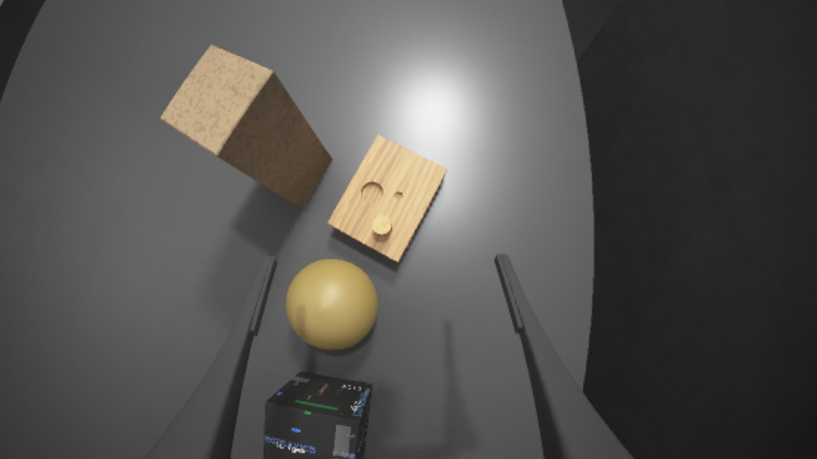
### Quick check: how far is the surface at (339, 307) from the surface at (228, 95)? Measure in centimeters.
14.1

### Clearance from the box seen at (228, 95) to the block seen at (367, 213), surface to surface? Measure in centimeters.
3.0

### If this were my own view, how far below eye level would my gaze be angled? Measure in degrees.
83

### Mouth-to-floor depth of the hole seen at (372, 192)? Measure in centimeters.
0.6

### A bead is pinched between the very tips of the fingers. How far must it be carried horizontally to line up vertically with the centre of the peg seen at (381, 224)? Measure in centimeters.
2.9

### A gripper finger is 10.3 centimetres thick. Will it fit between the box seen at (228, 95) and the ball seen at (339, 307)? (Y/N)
N

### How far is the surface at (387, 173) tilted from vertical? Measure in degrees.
90

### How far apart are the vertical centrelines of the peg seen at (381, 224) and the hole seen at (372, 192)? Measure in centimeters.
2.8

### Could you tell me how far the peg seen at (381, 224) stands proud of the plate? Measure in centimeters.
1.6

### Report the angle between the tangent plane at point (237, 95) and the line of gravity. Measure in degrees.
90

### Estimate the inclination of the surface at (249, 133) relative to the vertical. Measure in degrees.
0

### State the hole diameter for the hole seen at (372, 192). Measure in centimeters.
1.7

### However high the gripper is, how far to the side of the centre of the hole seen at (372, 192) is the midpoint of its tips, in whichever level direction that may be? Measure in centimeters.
5.7

